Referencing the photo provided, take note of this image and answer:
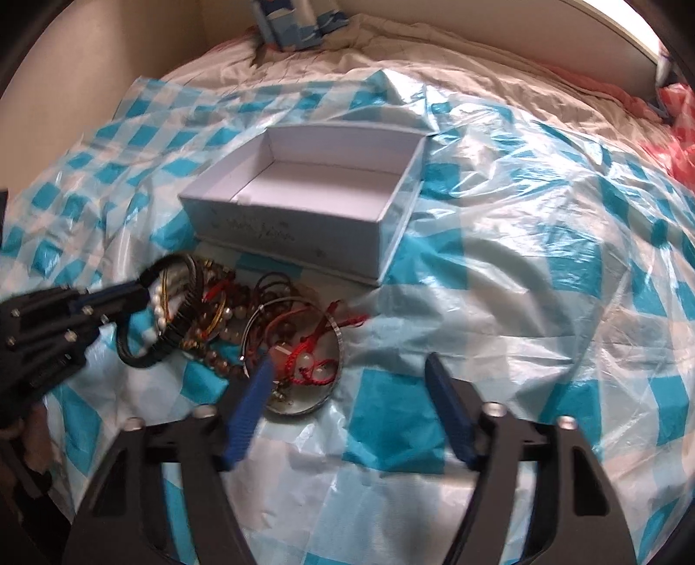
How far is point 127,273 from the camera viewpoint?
19.5 cm

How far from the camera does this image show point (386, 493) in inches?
4.09

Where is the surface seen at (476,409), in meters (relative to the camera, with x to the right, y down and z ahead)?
(0.041, 0.038, 0.073)

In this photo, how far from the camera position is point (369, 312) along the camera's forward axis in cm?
16.2

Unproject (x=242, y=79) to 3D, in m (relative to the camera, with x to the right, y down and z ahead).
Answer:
(-0.279, -0.555, 0.493)

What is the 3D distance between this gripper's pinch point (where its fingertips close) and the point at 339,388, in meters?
0.022

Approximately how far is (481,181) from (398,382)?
20.3 centimetres

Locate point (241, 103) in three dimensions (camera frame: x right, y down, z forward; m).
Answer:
(-0.213, -0.373, 0.403)

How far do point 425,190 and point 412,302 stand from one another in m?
0.128

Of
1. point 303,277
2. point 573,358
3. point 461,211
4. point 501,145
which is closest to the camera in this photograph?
point 573,358

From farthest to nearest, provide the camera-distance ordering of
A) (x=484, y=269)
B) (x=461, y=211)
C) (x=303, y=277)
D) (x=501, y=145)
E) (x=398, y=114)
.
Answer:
1. (x=398, y=114)
2. (x=501, y=145)
3. (x=461, y=211)
4. (x=303, y=277)
5. (x=484, y=269)

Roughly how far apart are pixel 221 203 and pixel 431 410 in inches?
7.24

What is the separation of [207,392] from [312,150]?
0.807 ft

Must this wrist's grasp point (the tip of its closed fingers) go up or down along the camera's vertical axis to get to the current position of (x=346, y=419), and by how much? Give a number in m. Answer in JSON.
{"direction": "down", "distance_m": 0.032}

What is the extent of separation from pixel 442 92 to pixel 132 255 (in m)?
0.515

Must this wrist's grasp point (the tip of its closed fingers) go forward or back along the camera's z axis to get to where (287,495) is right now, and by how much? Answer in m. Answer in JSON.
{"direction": "back", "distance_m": 0.025}

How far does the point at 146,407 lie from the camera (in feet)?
0.423

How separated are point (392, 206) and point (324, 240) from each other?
0.146ft

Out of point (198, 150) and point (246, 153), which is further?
point (198, 150)

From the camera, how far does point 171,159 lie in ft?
1.059

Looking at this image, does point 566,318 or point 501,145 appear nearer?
point 566,318

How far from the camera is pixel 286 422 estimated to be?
0.432 ft

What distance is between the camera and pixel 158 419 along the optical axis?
125 millimetres

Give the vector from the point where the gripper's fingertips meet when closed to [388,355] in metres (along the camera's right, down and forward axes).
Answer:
(0.021, -0.001, 0.017)

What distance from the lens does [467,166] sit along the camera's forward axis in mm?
230

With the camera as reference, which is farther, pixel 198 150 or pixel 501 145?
pixel 198 150

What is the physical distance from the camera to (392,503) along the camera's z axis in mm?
99
